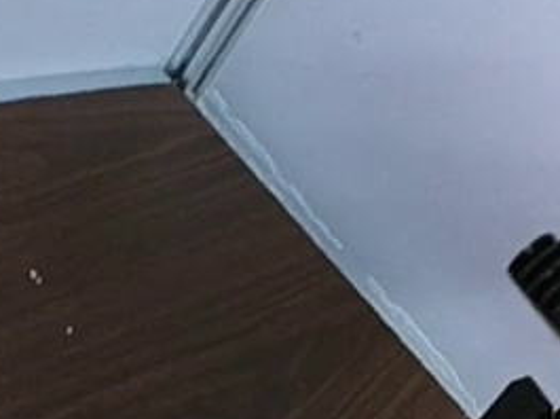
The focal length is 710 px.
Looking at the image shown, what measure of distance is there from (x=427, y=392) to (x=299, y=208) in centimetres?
19.7

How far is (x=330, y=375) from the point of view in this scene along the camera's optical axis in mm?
422

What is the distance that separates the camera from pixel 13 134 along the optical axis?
0.422m

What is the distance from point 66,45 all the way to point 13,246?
19.6cm

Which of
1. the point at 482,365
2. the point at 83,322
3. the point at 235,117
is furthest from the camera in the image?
the point at 235,117

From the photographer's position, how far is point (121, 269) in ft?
1.284

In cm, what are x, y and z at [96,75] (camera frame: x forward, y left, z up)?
(52.8, 14.0, 10.4)

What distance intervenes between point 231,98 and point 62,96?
6.93 inches

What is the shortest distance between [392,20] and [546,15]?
0.116 metres

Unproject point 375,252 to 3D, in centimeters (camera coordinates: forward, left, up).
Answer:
(56.1, -7.5, -3.4)

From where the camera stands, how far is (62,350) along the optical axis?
0.333m

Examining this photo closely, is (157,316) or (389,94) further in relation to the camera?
(389,94)

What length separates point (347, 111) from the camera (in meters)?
0.552

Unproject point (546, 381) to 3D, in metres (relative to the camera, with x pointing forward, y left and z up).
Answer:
(0.499, -0.201, -0.128)

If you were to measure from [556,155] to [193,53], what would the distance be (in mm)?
311

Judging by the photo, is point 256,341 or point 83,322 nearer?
point 83,322

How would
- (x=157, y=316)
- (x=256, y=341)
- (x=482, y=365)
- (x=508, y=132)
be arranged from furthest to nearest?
(x=482, y=365)
(x=508, y=132)
(x=256, y=341)
(x=157, y=316)

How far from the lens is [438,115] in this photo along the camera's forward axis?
511mm

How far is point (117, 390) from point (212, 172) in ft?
0.686

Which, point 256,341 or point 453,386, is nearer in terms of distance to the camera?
point 256,341

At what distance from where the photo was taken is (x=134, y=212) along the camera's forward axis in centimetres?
43.3

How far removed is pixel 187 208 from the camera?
0.461 m

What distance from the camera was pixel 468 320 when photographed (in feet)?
1.726
